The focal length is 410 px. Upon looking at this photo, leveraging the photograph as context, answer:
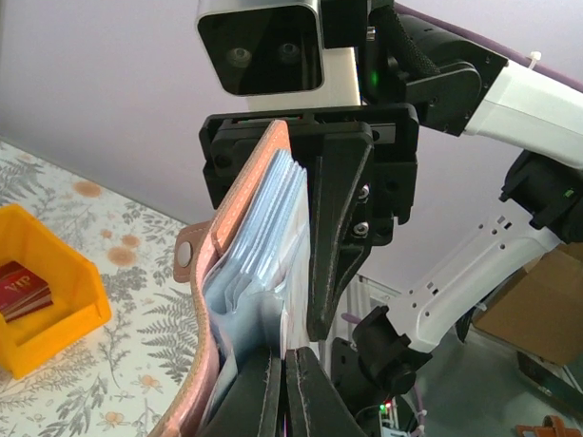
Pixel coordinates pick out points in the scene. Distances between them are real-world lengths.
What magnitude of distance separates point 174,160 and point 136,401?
17.94 inches

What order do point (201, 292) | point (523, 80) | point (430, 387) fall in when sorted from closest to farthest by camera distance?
1. point (201, 292)
2. point (523, 80)
3. point (430, 387)

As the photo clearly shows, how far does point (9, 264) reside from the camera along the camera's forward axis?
489 mm

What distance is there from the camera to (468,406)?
0.68 meters

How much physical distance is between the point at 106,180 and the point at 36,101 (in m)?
0.19

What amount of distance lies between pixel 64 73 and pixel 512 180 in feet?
2.38

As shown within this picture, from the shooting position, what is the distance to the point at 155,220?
71.3 centimetres

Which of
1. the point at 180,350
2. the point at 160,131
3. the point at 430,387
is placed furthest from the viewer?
the point at 160,131

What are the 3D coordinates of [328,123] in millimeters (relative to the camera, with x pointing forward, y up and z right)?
(187, 43, 17)

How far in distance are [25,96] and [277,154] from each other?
0.81m

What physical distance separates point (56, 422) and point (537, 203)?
52.6cm

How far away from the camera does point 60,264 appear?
477 mm

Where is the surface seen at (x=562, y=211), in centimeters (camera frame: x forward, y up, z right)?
(39.9, 0.7, 25.8)

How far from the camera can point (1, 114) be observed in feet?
2.47

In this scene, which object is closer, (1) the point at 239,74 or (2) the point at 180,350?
(1) the point at 239,74

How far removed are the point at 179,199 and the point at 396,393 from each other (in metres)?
0.53

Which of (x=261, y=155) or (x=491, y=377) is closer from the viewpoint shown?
(x=261, y=155)

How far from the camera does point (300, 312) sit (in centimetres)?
12.8

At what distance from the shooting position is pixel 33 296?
471 millimetres

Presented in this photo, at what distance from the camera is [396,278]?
0.86 metres

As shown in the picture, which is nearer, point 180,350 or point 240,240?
point 240,240

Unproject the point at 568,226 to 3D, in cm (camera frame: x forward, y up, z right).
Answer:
(40.0, -0.8, 26.4)

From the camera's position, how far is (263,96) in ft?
0.60
